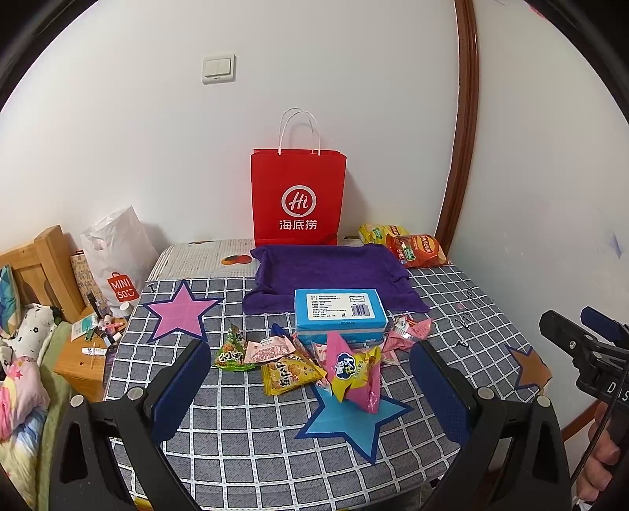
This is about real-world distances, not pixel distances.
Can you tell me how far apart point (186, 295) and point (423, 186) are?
0.804 m

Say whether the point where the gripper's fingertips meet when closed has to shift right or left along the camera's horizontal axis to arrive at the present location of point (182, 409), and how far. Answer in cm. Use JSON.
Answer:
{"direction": "left", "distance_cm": 4.8}

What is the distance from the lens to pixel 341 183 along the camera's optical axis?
563 millimetres

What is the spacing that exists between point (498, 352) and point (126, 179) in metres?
1.065

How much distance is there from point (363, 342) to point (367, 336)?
0.018 metres

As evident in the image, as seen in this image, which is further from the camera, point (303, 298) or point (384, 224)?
point (384, 224)

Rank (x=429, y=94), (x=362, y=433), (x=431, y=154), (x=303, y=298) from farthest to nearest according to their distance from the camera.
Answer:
(x=431, y=154) > (x=429, y=94) > (x=303, y=298) > (x=362, y=433)

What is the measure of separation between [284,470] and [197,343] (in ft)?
0.833

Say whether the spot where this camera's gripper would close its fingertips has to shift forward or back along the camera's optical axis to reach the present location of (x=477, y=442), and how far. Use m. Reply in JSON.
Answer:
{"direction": "back", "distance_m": 0.088}

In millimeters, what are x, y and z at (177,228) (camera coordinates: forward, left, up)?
(658, 408, 138)

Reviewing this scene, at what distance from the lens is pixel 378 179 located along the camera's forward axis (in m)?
0.706

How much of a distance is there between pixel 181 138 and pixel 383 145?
589 millimetres

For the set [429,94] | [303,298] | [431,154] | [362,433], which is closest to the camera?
[362,433]

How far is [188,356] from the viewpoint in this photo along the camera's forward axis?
0.086 metres

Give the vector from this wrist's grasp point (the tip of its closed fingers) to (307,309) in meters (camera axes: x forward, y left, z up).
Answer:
(0.274, 0.004, -0.026)

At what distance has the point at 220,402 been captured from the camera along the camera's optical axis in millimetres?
300

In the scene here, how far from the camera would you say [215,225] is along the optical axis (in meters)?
0.684

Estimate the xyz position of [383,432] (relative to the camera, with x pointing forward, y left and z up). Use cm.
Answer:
(27.5, -10.3, -22.4)

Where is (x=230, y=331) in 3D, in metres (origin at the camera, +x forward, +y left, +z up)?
(0.347, 0.121, -0.089)

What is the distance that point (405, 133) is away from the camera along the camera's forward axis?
629mm

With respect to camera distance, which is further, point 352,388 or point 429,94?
point 429,94

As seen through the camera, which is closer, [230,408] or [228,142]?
[230,408]

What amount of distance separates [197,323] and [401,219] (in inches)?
28.51

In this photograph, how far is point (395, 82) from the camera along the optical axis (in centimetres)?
52.5

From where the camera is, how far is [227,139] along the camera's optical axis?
552 millimetres

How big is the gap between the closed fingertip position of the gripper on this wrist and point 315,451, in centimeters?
23.1

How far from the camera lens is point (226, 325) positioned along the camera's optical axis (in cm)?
43.2
